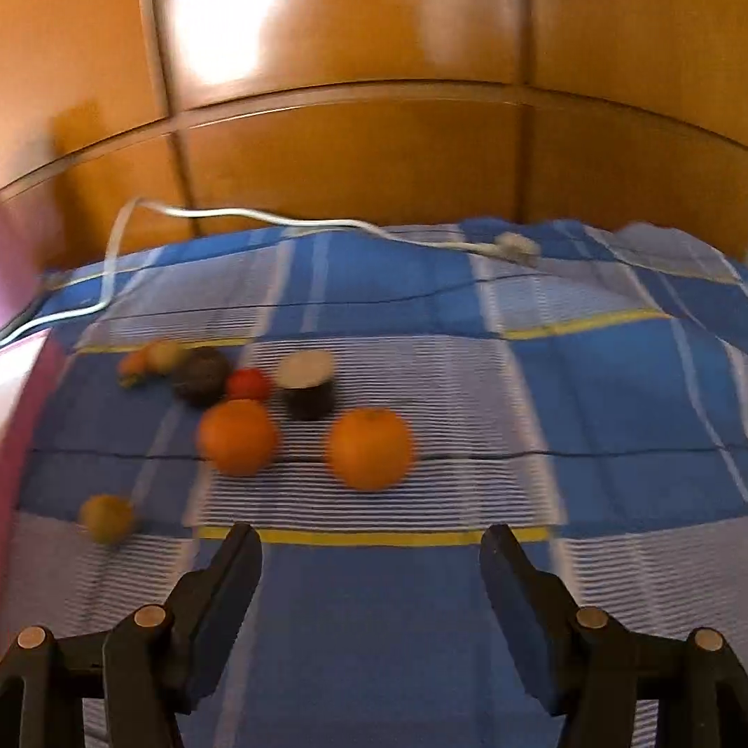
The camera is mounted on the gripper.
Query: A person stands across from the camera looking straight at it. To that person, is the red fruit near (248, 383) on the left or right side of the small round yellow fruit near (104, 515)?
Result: left
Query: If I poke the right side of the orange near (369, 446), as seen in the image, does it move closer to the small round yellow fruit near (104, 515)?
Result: yes
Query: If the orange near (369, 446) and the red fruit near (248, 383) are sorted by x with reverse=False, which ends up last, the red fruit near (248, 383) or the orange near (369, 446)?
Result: the orange
